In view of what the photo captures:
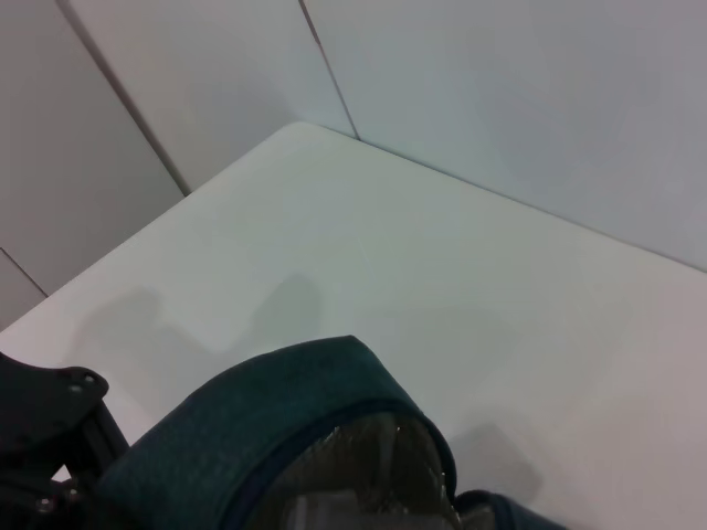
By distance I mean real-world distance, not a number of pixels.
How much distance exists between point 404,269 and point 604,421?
0.653 ft

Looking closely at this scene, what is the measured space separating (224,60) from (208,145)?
0.970ft

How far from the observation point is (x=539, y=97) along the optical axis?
1.366 feet

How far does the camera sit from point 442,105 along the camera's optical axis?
501 mm

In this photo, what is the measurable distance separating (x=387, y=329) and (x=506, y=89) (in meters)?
0.19

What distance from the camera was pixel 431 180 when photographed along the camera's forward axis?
595mm

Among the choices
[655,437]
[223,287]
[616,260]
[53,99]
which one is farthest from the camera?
[53,99]

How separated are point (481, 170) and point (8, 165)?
1005 mm

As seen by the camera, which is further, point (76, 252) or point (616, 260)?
point (76, 252)

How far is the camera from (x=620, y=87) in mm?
365

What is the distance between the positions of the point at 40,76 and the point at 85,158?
0.17 m

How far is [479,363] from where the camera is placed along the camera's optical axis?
444 millimetres

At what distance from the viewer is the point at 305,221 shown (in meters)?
0.63

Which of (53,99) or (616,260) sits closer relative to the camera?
(616,260)

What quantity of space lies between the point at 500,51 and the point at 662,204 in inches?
5.31

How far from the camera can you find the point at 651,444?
368 millimetres

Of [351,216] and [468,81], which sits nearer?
[468,81]

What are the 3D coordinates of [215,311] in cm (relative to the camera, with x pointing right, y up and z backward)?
(-12.6, -3.9, -58.1)

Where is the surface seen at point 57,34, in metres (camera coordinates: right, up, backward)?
(-0.517, 0.397, -1.153)

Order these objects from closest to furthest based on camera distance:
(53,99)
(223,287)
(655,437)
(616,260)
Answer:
(655,437) → (616,260) → (223,287) → (53,99)

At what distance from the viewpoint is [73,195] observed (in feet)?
4.25

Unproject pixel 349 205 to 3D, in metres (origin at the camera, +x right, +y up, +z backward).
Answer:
(-0.011, 0.057, -0.618)

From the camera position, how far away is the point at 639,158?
15.49 inches
